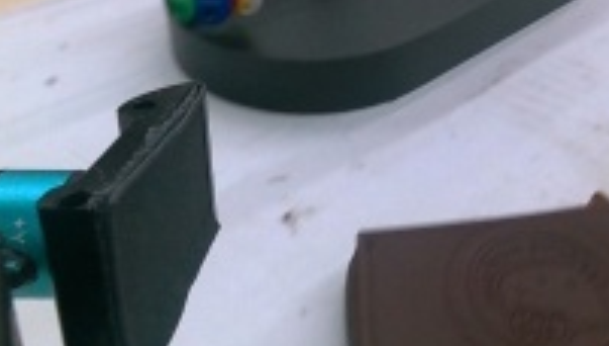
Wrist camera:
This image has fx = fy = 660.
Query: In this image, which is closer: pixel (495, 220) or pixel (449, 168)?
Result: pixel (495, 220)
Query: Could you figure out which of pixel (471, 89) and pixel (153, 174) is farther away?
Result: pixel (471, 89)
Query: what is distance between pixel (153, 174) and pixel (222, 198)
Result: 182 millimetres
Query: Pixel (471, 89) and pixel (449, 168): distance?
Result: 61 millimetres
